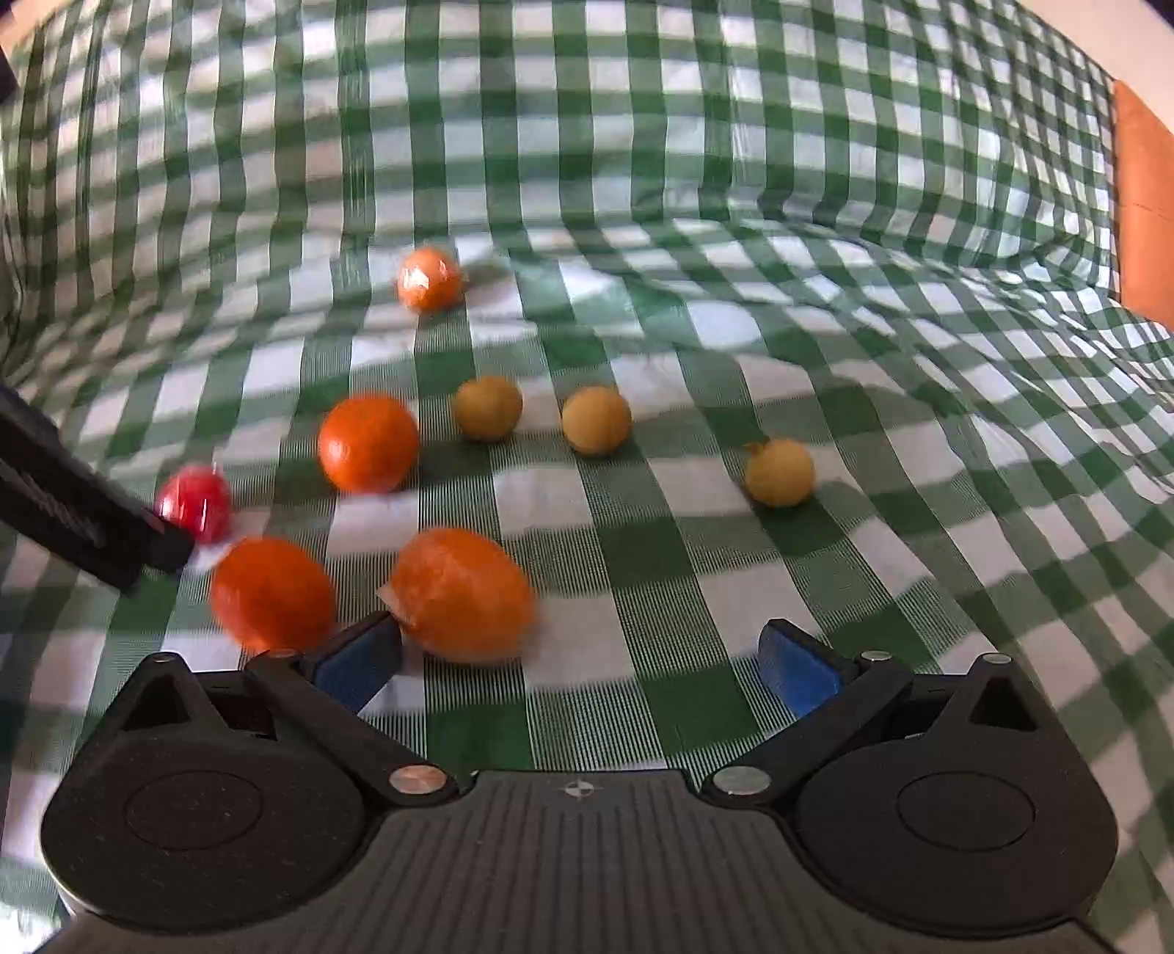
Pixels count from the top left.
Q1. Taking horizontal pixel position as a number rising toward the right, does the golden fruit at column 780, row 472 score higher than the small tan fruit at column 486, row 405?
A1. Yes

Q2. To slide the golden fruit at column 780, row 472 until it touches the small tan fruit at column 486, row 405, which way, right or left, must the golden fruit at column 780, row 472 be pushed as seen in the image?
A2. Left

